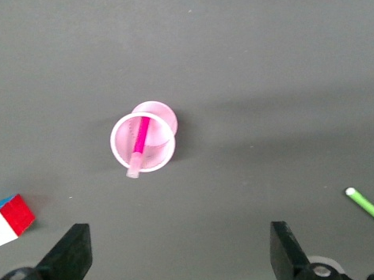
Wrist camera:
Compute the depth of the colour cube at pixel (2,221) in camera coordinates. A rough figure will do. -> From where the picture was taken, the colour cube at pixel (2,221) is about 539 millimetres away.
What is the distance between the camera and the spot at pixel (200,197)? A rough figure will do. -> The spot at pixel (200,197) has a depth from the camera of 572 millimetres.
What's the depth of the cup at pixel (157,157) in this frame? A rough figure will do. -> The cup at pixel (157,157) is at a depth of 480 millimetres.
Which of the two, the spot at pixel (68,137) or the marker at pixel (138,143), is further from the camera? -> Of the pair the spot at pixel (68,137) and the marker at pixel (138,143), the one farther out is the spot at pixel (68,137).
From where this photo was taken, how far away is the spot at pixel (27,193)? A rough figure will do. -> The scene depth at the spot at pixel (27,193) is 586 millimetres.
